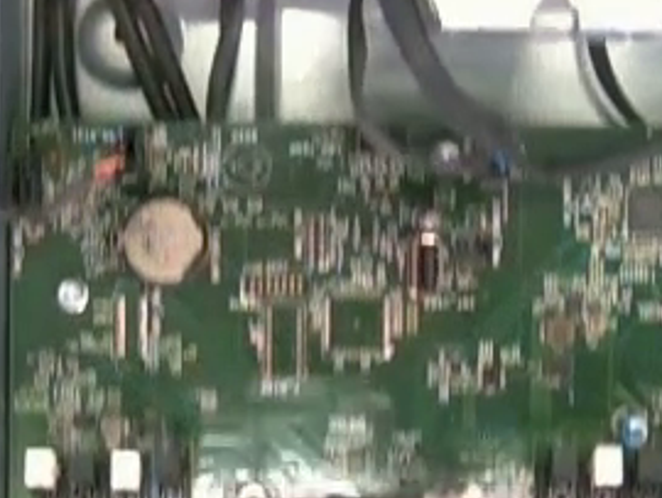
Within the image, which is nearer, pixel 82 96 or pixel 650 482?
pixel 650 482

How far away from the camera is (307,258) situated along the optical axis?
25.0cm

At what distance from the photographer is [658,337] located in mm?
251

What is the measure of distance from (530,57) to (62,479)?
164mm

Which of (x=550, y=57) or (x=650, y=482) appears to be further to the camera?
(x=550, y=57)

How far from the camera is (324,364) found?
25.1 cm

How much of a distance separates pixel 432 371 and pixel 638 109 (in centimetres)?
9.1

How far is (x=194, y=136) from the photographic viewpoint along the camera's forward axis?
0.817 feet

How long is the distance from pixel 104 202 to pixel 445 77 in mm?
104

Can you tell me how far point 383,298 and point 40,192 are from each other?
92 mm

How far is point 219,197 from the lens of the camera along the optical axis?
0.249m

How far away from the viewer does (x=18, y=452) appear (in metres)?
0.251

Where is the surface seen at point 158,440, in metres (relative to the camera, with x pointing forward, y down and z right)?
(0.251, 0.049, -0.045)

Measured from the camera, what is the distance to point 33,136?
249mm

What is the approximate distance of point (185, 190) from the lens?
24.9 cm

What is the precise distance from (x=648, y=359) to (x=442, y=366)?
5.3cm

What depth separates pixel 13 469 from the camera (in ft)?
0.823

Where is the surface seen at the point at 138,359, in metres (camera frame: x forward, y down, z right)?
(0.251, 0.028, -0.050)

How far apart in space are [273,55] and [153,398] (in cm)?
9.7

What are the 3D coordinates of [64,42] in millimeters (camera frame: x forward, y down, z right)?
(262, -56, -73)
